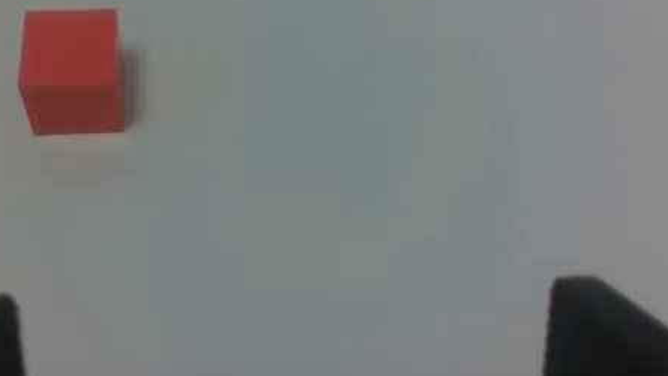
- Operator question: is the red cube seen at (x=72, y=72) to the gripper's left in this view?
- yes
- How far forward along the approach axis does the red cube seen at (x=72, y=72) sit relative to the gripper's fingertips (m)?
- 0.258 metres
